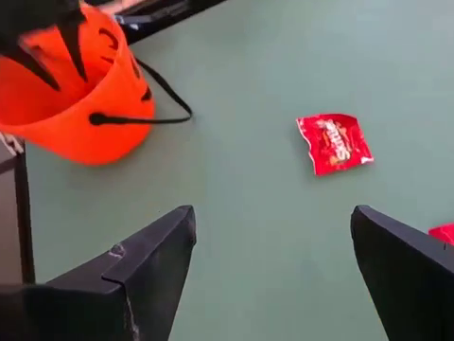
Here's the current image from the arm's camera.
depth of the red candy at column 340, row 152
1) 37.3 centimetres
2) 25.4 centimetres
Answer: 1) 37.3 centimetres
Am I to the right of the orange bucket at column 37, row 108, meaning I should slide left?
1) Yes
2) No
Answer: 1) Yes
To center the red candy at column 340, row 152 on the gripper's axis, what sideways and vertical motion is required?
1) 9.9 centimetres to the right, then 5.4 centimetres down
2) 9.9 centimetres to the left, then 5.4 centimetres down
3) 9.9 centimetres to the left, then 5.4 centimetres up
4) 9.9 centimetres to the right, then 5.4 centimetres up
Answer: 1) 9.9 centimetres to the right, then 5.4 centimetres down
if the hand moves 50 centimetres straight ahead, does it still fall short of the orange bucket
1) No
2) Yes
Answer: 1) No
